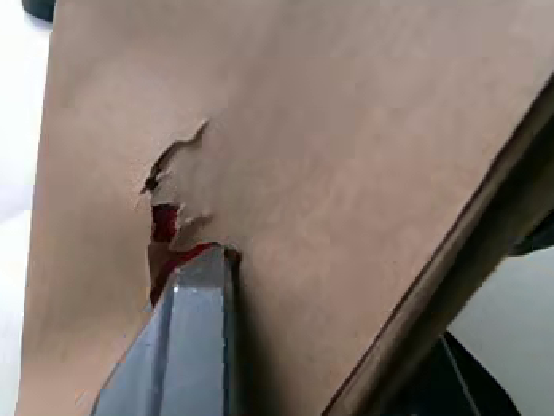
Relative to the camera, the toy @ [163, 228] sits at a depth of 10.7 cm.
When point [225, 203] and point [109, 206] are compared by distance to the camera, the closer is point [225, 203].
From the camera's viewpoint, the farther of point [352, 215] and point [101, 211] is point [101, 211].
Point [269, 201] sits 8.6 cm from the camera.
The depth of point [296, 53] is 8.8 cm.
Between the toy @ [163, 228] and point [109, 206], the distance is 2.3 cm.
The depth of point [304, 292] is 7.3 cm.
